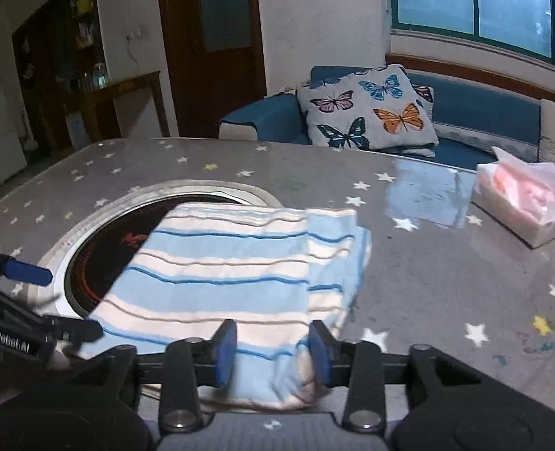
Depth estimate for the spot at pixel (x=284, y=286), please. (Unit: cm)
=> Approximately 22.8 centimetres
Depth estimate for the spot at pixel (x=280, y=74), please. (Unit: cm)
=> Approximately 195.3 centimetres
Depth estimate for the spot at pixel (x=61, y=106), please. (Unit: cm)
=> Approximately 186.3 centimetres
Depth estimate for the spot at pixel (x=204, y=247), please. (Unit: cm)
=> Approximately 29.0 centimetres
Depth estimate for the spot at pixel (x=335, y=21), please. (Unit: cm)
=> Approximately 162.6 centimetres
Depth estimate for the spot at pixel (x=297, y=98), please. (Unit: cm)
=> Approximately 161.3 centimetres
